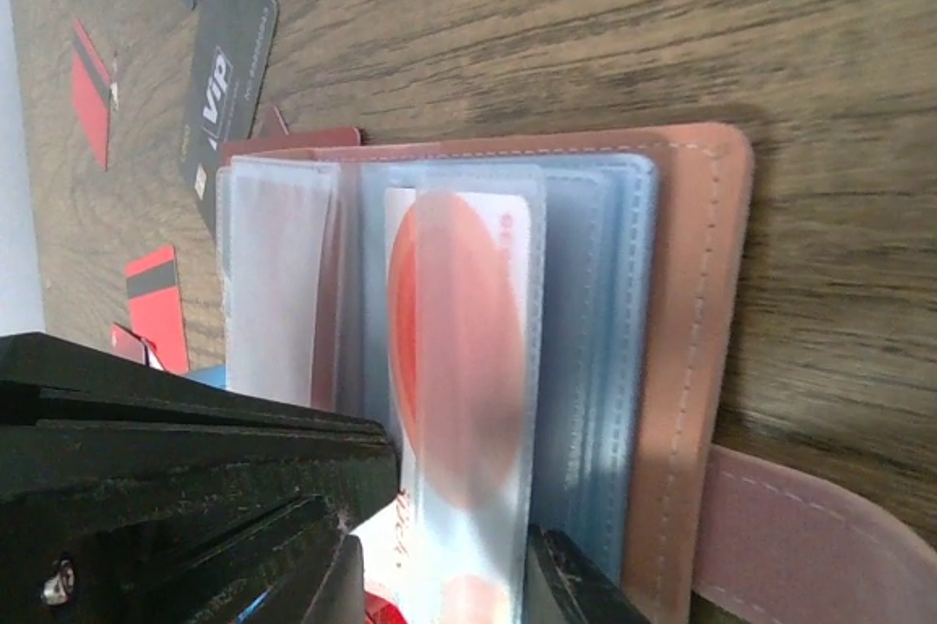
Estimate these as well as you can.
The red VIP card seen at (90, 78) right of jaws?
Nope.
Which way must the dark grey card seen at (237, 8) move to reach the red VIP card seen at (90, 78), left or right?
left
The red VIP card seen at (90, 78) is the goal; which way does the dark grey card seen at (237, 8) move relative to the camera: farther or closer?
farther
